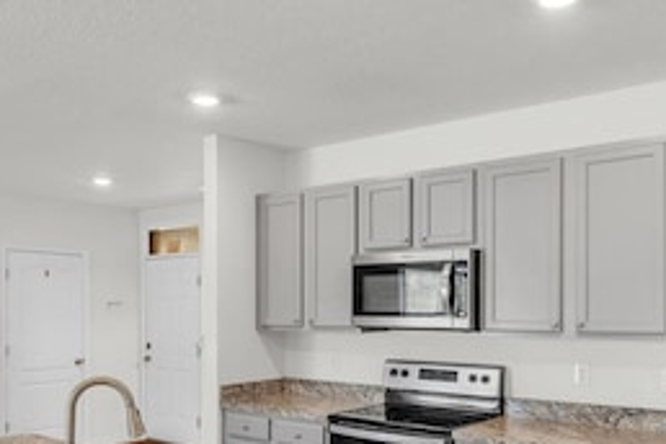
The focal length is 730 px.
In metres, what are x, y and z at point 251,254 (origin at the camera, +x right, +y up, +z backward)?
(-0.52, -0.22, -4.62)

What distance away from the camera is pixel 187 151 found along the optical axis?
492 centimetres

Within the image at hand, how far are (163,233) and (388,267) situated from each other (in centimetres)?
416

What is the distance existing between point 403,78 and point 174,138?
1742 mm

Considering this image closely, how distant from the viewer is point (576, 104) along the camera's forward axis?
3.72 metres

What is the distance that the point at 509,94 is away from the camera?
366cm

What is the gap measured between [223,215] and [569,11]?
245 cm

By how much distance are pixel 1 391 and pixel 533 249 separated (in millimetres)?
5137

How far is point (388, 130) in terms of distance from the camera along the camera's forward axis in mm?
4382

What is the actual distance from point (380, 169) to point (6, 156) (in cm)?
265

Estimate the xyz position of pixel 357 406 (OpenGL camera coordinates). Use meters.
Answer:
(0.14, -1.12, -4.30)

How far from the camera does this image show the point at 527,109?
3.90m

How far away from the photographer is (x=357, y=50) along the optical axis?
9.98ft

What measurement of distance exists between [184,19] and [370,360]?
246 cm

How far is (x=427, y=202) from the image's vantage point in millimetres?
3928

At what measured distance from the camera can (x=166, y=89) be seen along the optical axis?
3560mm

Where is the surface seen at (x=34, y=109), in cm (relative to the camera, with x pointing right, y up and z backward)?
(-160, 59, -394)

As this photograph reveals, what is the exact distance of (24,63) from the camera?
126 inches
